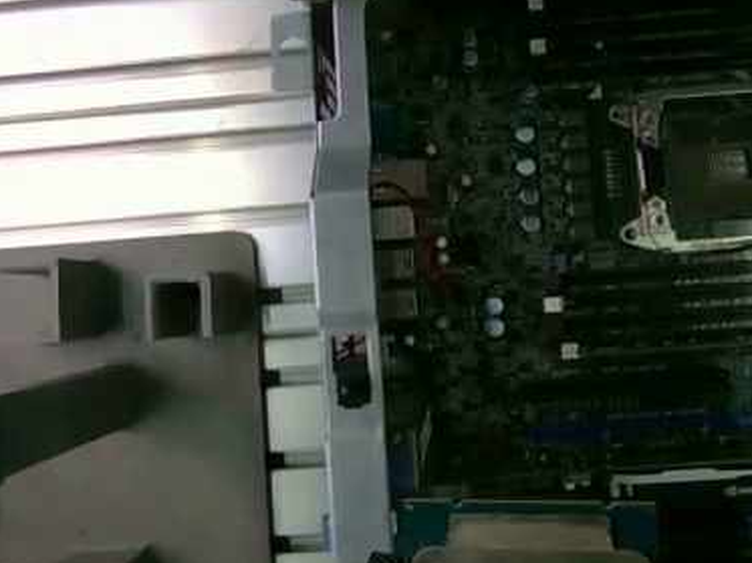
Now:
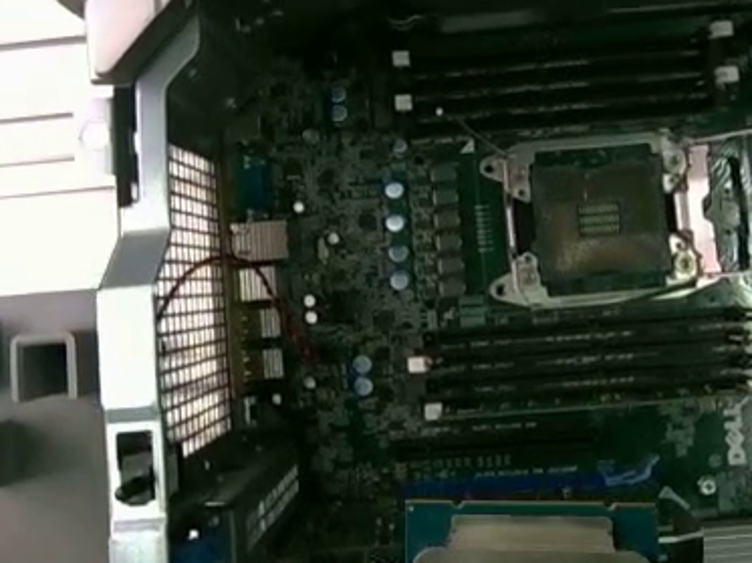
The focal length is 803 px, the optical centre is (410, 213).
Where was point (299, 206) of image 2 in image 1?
[431, 149]
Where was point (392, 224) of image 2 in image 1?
[523, 168]
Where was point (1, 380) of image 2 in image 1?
[119, 324]
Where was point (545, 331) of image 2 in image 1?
[673, 275]
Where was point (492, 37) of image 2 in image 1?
out of view
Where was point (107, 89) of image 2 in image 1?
[304, 4]
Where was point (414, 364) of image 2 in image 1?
[550, 304]
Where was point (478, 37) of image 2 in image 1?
out of view
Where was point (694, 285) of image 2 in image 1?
out of view
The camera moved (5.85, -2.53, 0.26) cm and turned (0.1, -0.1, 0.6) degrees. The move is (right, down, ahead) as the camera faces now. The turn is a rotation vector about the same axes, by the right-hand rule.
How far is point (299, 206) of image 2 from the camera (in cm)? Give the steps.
In image 1: (431, 149)
Lens distortion: small
Corrected for the turn = (431, 149) rotated by (-0.1, 0.1, -0.6) degrees = (432, 150)
Parallax in x = 432 - 299 = 133 px
Pixels from centre = 432 - 410 = 22 px
Depth = (focal length * move right - pixels from centre * move ahead) / parallax = (803 * 5.85 - 22 * 0.26) / 133 = (4697.55 - 5.72) / 133 = 4691.83 / 133 = 35.3 cm
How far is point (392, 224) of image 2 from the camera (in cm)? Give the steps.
In image 1: (523, 168)
Lens distortion: small
Corrected for the turn = (523, 168) rotated by (-0.1, 0.1, -0.6) degrees = (524, 168)
Parallax in x = 524 - 392 = 132 px
Pixels from centre = 524 - 410 = 114 px
Depth = (focal length * move right - pixels from centre * move ahead) / parallax = (803 * 5.85 - 114 * 0.26) / 132 = (4697.55 - 29.64) / 132 = 4667.91 / 132 = 35.4 cm
